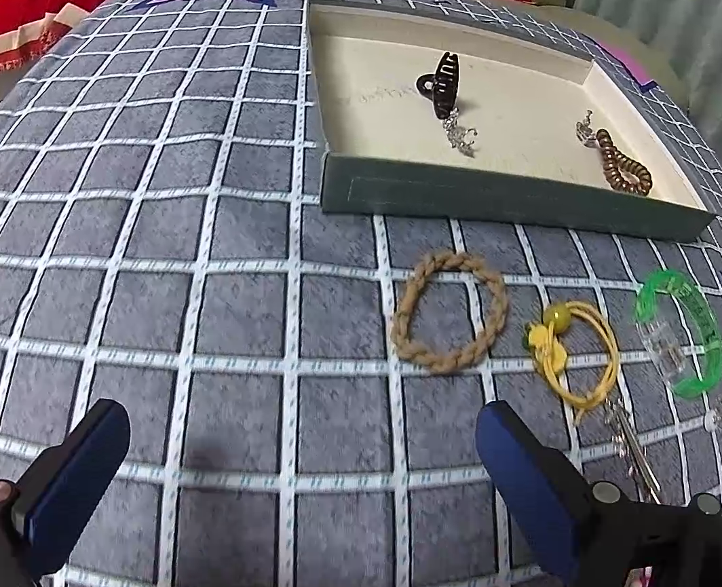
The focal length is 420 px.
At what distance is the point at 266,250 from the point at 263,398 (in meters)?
0.07

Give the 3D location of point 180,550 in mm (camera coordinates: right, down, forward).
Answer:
(-56, 85, 109)

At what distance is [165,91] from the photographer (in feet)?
0.75

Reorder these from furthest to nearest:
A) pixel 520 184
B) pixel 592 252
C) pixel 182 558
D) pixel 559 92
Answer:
pixel 559 92, pixel 592 252, pixel 520 184, pixel 182 558

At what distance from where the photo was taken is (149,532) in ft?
0.36

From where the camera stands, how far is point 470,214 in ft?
0.67

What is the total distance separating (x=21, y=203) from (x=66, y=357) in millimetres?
103

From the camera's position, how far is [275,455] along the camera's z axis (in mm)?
134

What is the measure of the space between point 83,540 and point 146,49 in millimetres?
337

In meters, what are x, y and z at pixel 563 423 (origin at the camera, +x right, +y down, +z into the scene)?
(0.088, 0.055, 0.158)

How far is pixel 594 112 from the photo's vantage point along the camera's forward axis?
32.2 cm

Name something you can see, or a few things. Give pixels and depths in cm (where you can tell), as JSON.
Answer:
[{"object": "braided rope bracelet", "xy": [450, 311]}, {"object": "green bangle", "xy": [680, 332]}, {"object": "yellow hair tie", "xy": [579, 352]}, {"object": "shallow cream-lined tray", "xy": [514, 206], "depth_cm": 20.1}, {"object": "brown coil bracelet", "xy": [623, 169]}]

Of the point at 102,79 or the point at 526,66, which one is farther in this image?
the point at 526,66

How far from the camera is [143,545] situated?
0.11 meters

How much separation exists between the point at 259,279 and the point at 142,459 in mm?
85

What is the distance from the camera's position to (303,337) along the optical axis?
15.9 cm

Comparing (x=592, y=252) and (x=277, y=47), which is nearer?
(x=592, y=252)

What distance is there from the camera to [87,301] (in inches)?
5.77
